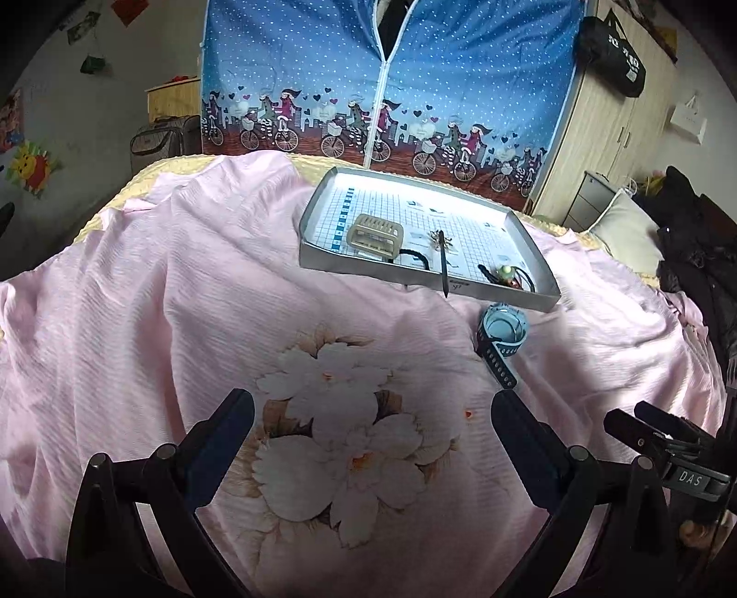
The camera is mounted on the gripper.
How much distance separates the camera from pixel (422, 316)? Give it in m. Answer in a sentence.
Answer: The distance from the camera to pixel (422, 316) is 0.286m.
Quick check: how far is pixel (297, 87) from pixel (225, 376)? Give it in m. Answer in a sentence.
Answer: Measured in 3D, the distance from pixel (297, 87) to pixel (225, 376) is 1.093m.
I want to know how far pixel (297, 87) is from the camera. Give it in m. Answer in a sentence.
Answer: The image puts pixel (297, 87) at a depth of 0.787m.
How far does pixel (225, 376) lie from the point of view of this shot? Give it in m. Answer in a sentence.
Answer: Pixel (225, 376) is at a depth of 0.164m.
